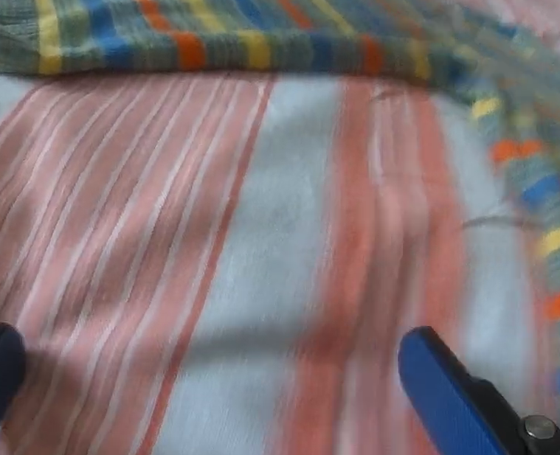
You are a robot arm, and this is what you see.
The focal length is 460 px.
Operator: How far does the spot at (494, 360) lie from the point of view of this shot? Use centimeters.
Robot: 13.9 cm
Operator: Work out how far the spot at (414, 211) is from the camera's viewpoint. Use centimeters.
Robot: 16.8 cm
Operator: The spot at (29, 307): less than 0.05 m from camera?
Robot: No
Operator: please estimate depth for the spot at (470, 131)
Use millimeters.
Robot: 212 mm
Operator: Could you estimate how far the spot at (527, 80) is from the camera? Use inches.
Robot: 10.7 in
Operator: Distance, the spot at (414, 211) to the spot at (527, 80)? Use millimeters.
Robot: 184 mm
